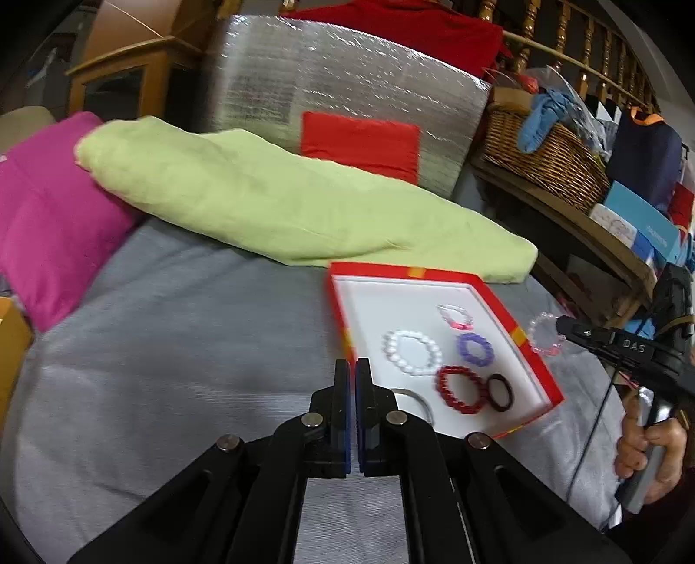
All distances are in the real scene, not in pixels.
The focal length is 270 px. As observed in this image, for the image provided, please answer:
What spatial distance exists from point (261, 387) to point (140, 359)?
127 millimetres

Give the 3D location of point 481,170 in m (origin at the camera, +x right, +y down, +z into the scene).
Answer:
(0.535, -0.506, 0.879)

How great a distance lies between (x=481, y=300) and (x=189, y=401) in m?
0.44

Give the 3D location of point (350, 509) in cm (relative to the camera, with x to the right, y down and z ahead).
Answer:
(0.3, 15.8, 15.2)

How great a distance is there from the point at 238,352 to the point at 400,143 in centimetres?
83.6

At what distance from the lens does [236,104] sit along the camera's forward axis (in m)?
0.67

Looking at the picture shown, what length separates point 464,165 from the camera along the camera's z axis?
0.94 meters

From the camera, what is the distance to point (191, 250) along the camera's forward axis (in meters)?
0.33

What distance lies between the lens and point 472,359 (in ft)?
0.98

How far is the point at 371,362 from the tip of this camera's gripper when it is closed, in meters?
0.14

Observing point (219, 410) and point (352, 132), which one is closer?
point (219, 410)

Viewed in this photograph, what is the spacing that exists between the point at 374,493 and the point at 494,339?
28.0 centimetres

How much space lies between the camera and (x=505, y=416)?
0.786 feet

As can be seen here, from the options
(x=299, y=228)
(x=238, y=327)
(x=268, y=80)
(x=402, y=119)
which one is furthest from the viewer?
(x=402, y=119)

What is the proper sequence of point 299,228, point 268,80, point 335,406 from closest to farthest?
point 335,406
point 299,228
point 268,80

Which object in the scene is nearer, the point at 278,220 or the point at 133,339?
the point at 133,339

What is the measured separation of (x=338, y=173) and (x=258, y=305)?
40.0 centimetres

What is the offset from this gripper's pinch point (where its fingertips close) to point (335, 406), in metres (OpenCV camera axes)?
(-0.004, 0.003, -0.043)

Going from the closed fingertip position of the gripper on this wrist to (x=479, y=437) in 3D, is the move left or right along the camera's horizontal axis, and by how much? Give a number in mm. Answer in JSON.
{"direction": "right", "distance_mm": 40}

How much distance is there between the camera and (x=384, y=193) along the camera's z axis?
1.515 ft

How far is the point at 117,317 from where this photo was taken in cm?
21.6

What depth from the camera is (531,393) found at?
275mm

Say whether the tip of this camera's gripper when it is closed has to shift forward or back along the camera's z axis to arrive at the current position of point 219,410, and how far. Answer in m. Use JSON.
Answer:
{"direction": "forward", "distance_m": 0.059}

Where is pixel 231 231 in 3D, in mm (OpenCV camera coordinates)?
(-152, -87, 319)

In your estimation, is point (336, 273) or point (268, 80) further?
point (268, 80)

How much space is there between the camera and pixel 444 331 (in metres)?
0.33

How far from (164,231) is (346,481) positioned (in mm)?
403
